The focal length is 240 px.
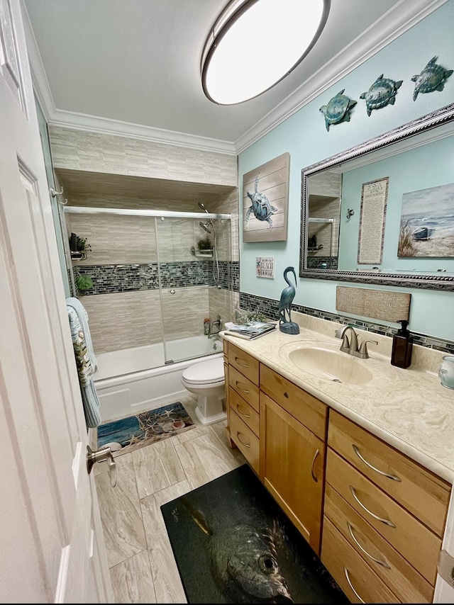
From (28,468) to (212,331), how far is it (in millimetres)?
2799

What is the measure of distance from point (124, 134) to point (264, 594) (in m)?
2.48

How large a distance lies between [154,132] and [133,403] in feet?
7.69

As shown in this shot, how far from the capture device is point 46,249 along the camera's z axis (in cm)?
58

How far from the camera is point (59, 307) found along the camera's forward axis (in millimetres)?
644

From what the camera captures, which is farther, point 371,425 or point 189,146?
point 189,146

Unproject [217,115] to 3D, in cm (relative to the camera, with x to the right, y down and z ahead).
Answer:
(-7, -138, 180)

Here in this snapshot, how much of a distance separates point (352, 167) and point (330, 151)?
207 mm

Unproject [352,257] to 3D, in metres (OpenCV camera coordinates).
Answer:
(0.71, -0.26, 1.38)

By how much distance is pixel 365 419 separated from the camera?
79 centimetres

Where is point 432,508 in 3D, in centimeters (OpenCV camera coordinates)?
(54, 54, 64)

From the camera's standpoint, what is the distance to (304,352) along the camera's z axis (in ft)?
4.70

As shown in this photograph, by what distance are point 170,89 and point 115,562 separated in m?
2.49

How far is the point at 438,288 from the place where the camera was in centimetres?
106

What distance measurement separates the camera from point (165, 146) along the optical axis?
2.05m

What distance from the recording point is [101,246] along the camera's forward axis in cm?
270

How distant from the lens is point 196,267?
10.2 feet

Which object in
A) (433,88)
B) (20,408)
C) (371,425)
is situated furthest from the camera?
(433,88)

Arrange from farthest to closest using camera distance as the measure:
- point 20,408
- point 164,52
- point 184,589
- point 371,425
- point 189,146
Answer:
point 189,146
point 164,52
point 371,425
point 20,408
point 184,589

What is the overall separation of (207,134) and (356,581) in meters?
2.77

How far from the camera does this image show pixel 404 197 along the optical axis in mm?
1135

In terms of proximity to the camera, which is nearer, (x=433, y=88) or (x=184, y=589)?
(x=184, y=589)

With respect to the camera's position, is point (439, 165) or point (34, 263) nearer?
point (34, 263)
